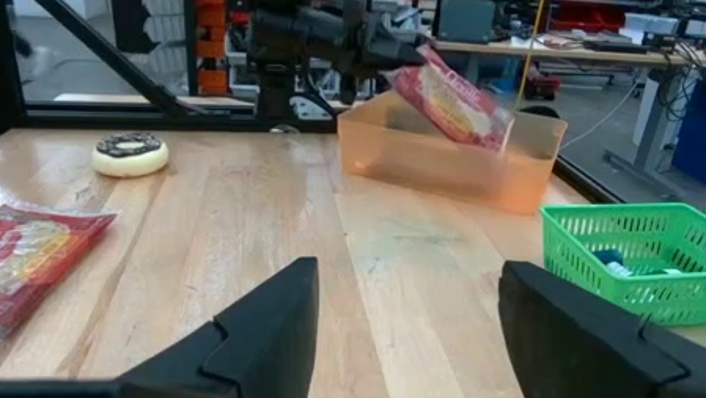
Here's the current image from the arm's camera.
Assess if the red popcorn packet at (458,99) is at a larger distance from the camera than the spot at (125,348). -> Yes.
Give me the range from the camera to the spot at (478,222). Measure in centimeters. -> 54.0
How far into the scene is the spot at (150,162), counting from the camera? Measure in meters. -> 0.592
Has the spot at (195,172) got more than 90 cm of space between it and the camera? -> No.
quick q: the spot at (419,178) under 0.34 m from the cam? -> No.
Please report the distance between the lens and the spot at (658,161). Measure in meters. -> 2.961
